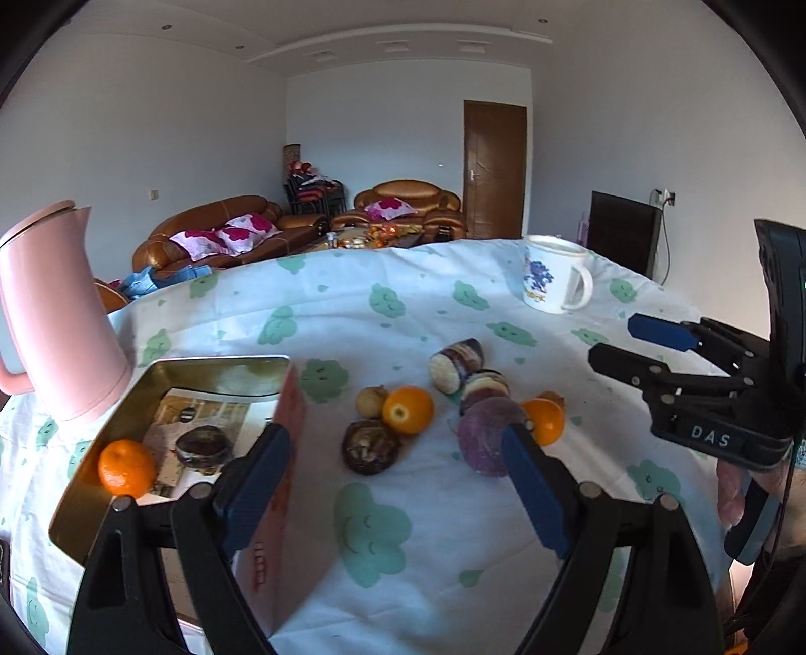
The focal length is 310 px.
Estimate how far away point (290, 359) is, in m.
0.223
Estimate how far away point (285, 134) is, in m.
3.606
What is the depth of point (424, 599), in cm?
11.7
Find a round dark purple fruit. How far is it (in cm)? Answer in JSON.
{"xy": [371, 446], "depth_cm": 18.7}
